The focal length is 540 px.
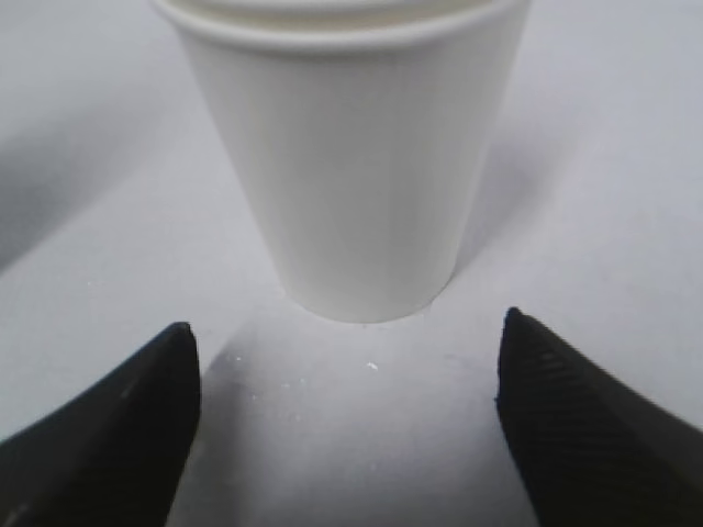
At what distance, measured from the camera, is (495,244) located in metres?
0.155

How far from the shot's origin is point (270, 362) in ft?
0.443

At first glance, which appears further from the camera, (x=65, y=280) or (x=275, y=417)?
(x=65, y=280)

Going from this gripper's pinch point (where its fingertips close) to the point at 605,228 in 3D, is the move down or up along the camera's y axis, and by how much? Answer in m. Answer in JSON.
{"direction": "up", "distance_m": 0.030}

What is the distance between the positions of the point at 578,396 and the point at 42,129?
21.3cm

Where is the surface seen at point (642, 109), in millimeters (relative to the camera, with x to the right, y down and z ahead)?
(102, -48, 193)

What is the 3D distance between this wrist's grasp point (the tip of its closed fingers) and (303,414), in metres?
0.018

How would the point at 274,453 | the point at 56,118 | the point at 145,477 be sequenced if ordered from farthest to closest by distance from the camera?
the point at 56,118 → the point at 274,453 → the point at 145,477

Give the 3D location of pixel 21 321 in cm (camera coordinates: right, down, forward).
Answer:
(-9.1, 2.1, 14.9)

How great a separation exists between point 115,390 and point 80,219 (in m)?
0.105

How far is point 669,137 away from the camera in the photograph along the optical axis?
181mm

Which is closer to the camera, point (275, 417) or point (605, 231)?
point (275, 417)

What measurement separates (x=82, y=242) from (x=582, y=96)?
0.180m

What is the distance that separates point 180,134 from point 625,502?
0.182 metres

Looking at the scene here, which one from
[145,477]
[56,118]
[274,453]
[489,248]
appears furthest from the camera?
[56,118]

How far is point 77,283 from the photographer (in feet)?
0.515

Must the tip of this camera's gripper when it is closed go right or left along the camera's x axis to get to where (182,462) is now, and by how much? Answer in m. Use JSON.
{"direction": "left", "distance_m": 0.033}

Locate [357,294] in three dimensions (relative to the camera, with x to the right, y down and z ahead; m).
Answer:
(0.001, 0.012, 0.129)

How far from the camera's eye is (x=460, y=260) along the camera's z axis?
15.2 centimetres

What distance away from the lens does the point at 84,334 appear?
14.5 cm

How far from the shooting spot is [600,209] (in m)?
0.162

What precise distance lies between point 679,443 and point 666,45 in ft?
0.656

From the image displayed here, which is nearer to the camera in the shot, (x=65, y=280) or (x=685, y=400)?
(x=685, y=400)

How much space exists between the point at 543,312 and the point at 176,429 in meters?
0.092

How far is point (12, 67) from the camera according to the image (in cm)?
24.9

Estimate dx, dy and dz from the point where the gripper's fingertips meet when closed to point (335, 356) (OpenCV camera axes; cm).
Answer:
(-0.3, 0.3, 1.4)

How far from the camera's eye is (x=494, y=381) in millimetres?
127
